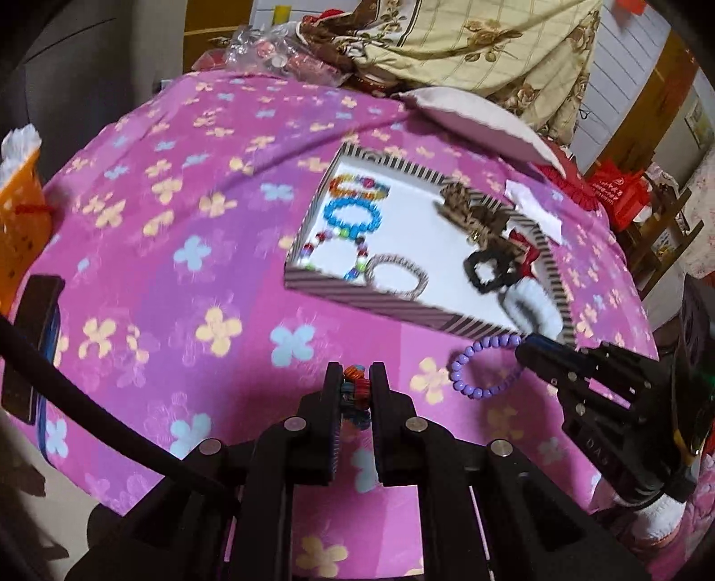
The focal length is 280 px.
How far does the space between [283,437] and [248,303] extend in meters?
0.17

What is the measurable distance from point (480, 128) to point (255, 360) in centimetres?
60.3

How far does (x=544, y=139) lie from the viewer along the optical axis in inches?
28.12

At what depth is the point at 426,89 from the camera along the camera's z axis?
20.41 inches

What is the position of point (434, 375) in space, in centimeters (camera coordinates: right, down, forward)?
(6.8, 7.5, 22.9)

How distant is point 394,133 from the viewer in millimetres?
489

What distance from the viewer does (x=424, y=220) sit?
33.9 centimetres

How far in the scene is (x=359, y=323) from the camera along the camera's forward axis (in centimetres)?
23.9

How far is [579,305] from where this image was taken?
358 mm

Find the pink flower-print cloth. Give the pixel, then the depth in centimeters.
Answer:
(178, 232), 23.9 centimeters

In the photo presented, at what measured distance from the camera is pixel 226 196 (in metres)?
0.28

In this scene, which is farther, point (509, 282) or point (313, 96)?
point (313, 96)

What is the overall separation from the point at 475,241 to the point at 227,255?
0.30 metres

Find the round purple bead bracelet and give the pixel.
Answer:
[486, 369]

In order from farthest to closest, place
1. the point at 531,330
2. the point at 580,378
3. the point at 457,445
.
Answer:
the point at 531,330, the point at 580,378, the point at 457,445

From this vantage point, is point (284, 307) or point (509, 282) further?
point (509, 282)

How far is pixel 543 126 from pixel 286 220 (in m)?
1.21

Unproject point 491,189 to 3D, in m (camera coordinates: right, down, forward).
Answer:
(0.258, -0.198, 0.466)

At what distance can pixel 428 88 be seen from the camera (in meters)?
0.52
